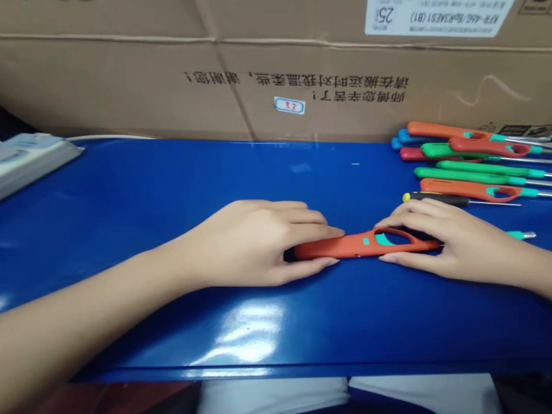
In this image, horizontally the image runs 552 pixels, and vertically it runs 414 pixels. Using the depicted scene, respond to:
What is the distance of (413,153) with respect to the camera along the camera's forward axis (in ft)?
1.09

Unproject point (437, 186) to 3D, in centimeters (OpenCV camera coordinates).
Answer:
(21.0, -3.7, 27.8)

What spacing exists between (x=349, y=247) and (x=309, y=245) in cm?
4.0

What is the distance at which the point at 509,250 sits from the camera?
15.7 cm

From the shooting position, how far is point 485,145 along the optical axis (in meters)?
0.28

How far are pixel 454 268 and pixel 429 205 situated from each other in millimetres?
84

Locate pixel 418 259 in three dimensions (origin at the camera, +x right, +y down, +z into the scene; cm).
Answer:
(13.5, 6.7, 20.8)

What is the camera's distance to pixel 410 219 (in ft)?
0.70

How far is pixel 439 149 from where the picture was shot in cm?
30.0

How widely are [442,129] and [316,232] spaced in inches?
11.59

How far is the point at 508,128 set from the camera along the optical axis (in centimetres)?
31.4

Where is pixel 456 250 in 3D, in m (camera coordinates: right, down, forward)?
(0.156, 0.051, 0.181)

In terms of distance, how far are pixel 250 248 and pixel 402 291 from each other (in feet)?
0.52

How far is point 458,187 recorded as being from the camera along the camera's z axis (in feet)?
0.89

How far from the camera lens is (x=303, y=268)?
0.22 m

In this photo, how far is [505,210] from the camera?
24.6 centimetres
